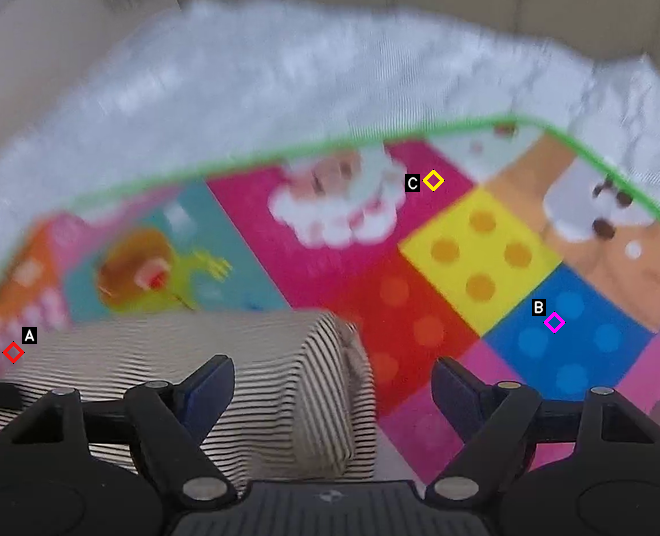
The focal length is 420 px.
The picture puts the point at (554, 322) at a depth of 276 millimeters.
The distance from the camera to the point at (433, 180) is 359 millimeters.
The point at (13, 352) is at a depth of 347 millimeters.
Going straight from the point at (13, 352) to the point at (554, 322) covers 496 millimeters.
